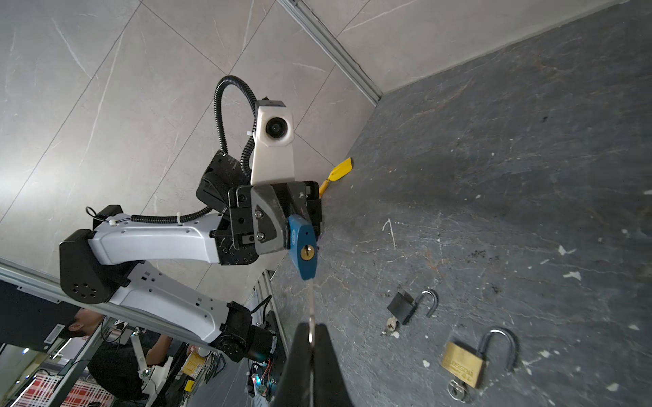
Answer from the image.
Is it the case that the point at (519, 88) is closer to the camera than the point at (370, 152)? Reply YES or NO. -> YES
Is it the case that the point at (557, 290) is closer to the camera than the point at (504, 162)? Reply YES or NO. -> YES
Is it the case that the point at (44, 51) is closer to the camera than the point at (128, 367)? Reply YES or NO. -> YES
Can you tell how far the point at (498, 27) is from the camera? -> The distance from the camera to the point at (498, 27) is 44.1 centimetres.
